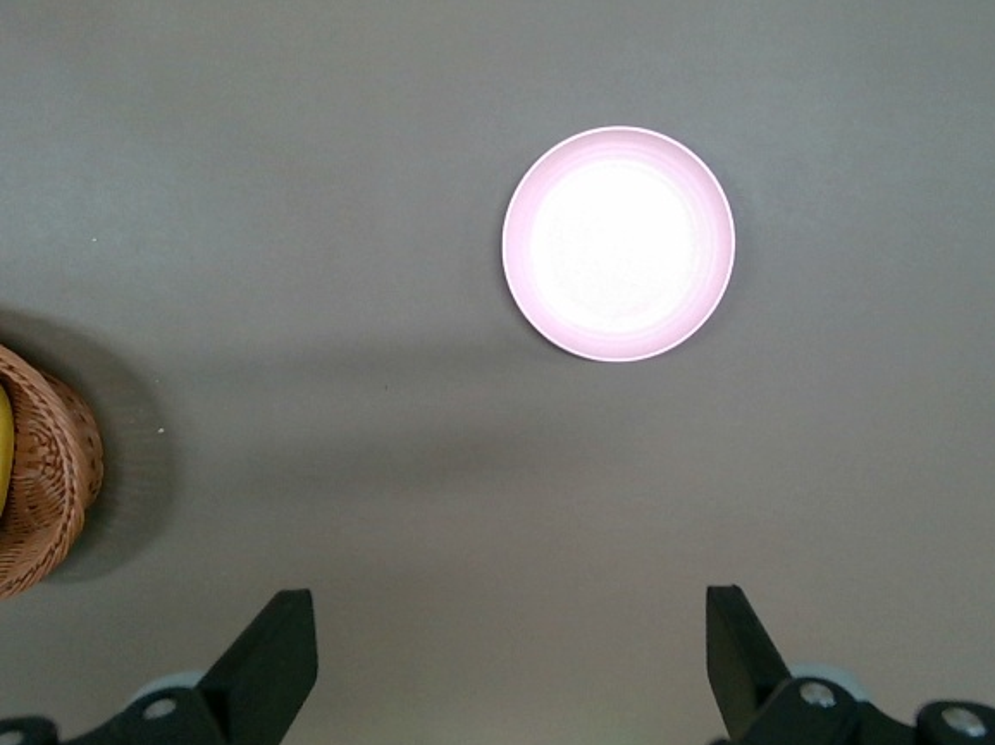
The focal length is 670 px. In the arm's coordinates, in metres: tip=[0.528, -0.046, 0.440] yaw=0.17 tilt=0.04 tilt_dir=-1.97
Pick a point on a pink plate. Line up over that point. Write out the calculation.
Pink plate: pixel (617, 246)
Spot straight below the gripper: (547, 352)
Error right in the image ≈ 0.062 m
Error up in the image ≈ 0.094 m
Image right, in the arm's axes = (cos(yaw), sin(yaw)) = (cos(0.17), sin(0.17)) = (0.986, 0.169)
Image up, in the arm's axes = (-sin(yaw), cos(yaw)) = (-0.169, 0.986)
Move = error right * image right + error up * image up = 0.062 * (0.986, 0.169) + 0.094 * (-0.169, 0.986) = (0.045, 0.103) m
Goal = tip + move = (0.528, -0.046) + (0.045, 0.103) = (0.573, 0.057) m
Length of the move = sqrt(0.045^2 + 0.103^2) = 0.112 m
Lined up before moving (within 0.02 m)? 0.112 >= 0.02, so no
